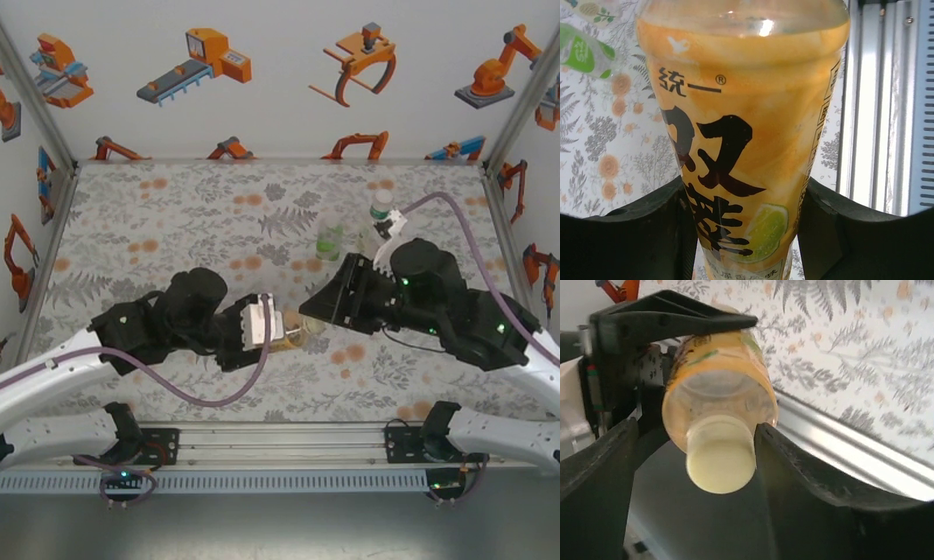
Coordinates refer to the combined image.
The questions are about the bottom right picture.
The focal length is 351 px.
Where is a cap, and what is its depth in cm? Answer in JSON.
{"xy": [720, 457], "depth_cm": 14.6}
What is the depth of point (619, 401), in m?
0.232
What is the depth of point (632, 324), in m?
0.203
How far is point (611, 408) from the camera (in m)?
0.223
